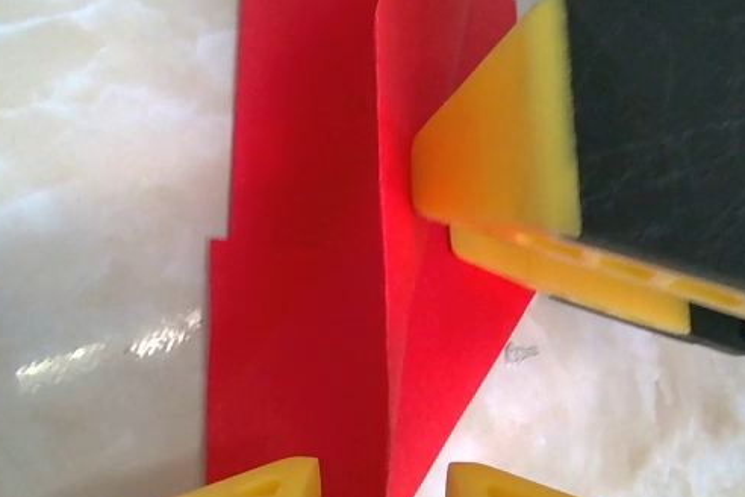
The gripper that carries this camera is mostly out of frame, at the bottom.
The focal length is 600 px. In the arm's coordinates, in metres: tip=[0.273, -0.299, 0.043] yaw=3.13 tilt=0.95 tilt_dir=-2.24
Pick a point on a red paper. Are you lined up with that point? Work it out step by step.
Red paper: pixel (355, 337)
Spot straight below the gripper: (284, 473)
Error right in the image ≈ 0.012 m
Error up in the image ≈ 0.028 m
Image right, in the arm's axes = (cos(yaw), sin(yaw)) = (cos(3.13), sin(3.13)) = (-1.000, 0.012)
Image up, in the arm's axes = (-sin(yaw), cos(yaw)) = (-0.012, -1.000)
Move = error right · image right + error up · image up = 0.012 · (-1.000, 0.012) + 0.028 · (-0.012, -1.000) = (-0.012, -0.028) m
Target = tip + move = (0.273, -0.299) + (-0.012, -0.028) = (0.261, -0.327) m
Length of the move = √((-0.012)² + (-0.028)²) = 0.030 m
Lined up (within 0.02 m)? 0.030 ≥ 0.02, so no
